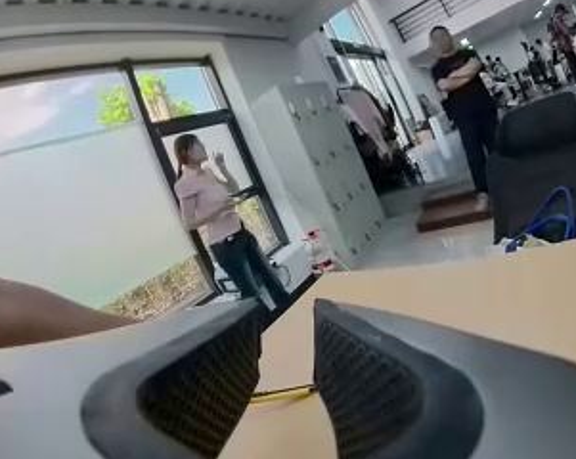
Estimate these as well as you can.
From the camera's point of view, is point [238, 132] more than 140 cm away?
Yes
